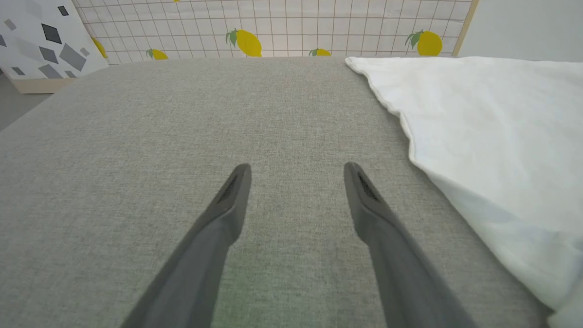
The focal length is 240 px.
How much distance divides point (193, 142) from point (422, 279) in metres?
0.177

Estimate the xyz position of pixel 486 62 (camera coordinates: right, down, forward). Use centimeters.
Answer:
(23.8, -12.4, 27.9)

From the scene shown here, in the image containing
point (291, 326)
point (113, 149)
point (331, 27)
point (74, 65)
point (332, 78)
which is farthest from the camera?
point (74, 65)

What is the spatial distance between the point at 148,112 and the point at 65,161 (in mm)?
78

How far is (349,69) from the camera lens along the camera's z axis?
0.903 feet

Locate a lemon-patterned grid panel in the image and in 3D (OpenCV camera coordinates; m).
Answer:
(280,16), at (-0.035, -0.464, 0.722)

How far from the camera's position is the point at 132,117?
0.223 m

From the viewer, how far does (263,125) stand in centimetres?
19.9

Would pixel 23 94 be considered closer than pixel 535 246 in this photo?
No

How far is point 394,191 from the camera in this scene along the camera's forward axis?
14.8 cm

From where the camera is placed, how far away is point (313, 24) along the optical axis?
2.391 ft

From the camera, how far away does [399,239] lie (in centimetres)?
7.0

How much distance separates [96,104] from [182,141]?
14.6 centimetres

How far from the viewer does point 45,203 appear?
0.157 meters

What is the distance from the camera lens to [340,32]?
74.2cm

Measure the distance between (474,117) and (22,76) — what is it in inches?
63.20

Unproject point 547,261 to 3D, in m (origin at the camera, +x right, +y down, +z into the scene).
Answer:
(0.130, 0.050, 0.116)

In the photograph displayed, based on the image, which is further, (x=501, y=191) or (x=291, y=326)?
(x=501, y=191)
